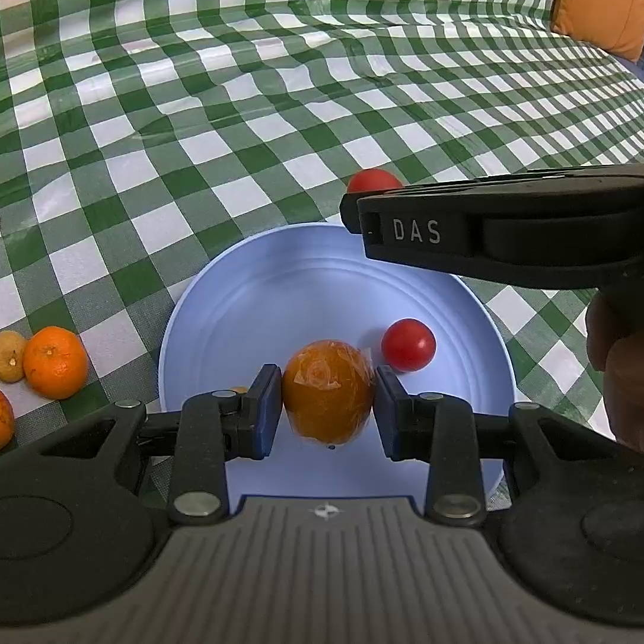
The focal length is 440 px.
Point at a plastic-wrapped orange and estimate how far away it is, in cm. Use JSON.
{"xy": [327, 380], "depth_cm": 13.5}
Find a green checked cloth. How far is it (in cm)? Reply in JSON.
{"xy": [115, 77], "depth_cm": 33.5}
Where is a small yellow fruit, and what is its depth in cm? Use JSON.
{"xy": [7, 348], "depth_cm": 18.7}
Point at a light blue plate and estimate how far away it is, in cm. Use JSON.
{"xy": [290, 286], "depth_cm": 26.4}
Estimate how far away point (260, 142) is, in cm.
33.7
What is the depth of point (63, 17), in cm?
31.8
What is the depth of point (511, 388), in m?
0.237
